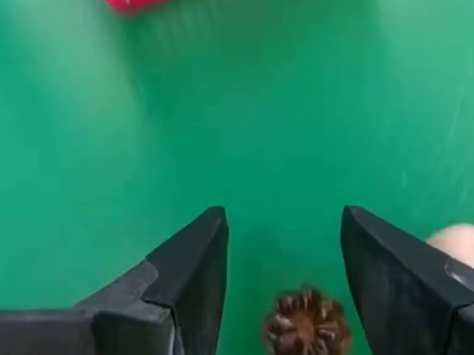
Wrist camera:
The small orange-brown trinket at (x=305, y=331): nearer than 6.6cm to the end effector's fingertips? yes
